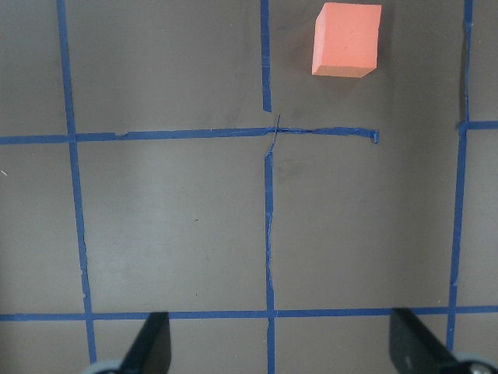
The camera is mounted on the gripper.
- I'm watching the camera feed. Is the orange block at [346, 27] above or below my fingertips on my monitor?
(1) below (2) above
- (2) above
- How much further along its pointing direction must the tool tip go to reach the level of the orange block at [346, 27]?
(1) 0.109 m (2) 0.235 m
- (2) 0.235 m
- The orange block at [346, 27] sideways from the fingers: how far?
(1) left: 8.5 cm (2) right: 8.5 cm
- (2) right: 8.5 cm
